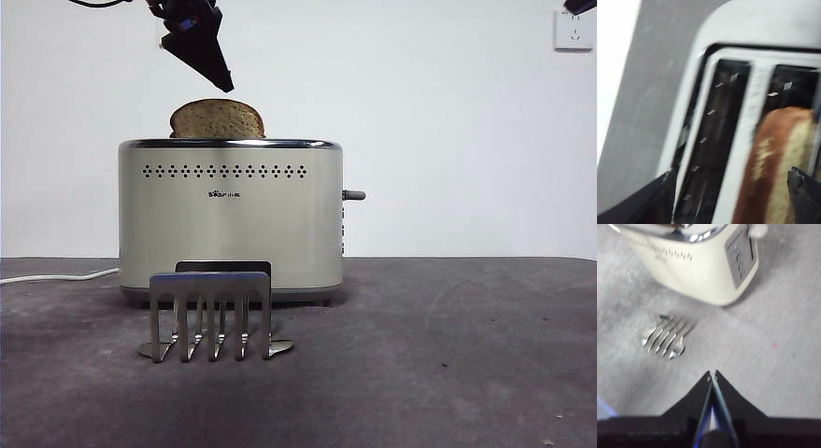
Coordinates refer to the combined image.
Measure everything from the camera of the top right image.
Now determine: the spot at (x=680, y=56) or the bread at (x=777, y=183), which is farther from the camera?
the spot at (x=680, y=56)
Now determine: the spot at (x=757, y=70) or the spot at (x=681, y=135), which is farther from the camera?
the spot at (x=681, y=135)
Now determine: the spot at (x=742, y=28) or the spot at (x=793, y=202), which is farther from the camera?
the spot at (x=742, y=28)
Now determine: the spot at (x=658, y=49) or the spot at (x=694, y=134), which is farther from the camera?
the spot at (x=658, y=49)
